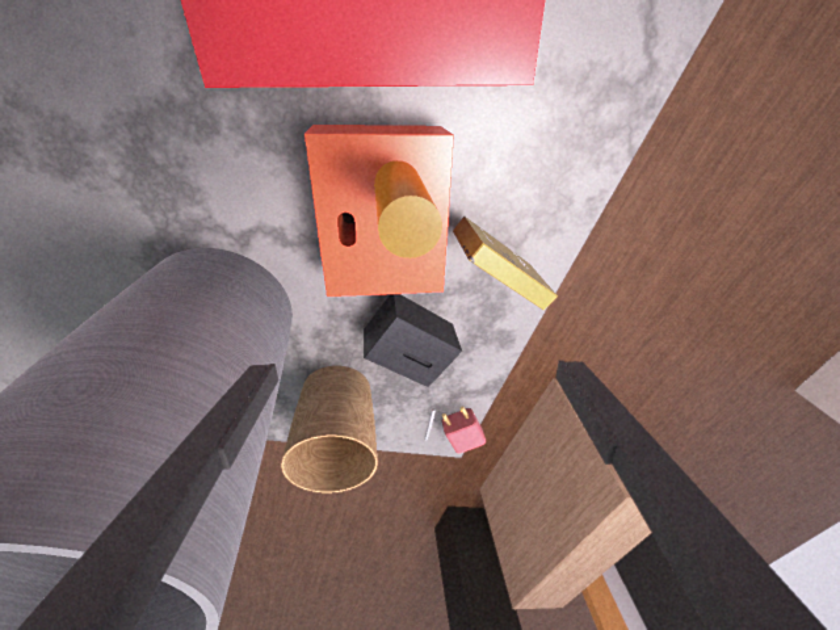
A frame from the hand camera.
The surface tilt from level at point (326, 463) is 88°.
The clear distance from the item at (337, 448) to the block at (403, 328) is 3.8 cm.
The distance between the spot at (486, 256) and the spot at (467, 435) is 20.6 cm.
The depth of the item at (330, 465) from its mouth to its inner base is 7.4 cm.
